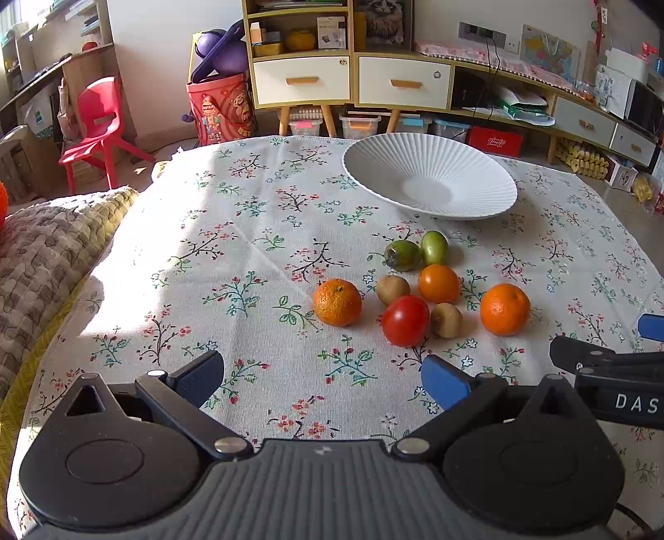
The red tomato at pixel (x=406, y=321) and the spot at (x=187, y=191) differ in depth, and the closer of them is the red tomato at pixel (x=406, y=321).
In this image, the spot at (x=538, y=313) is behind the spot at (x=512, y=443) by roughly 18 centimetres.
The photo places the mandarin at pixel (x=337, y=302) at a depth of 22 centimetres.
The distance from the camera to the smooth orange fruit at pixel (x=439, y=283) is 23 centimetres.
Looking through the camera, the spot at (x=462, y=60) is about 89 centimetres away.
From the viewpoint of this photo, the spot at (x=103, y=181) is 119 centimetres away.
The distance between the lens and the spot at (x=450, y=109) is 102 centimetres.
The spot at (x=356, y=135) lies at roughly 118 centimetres from the camera.
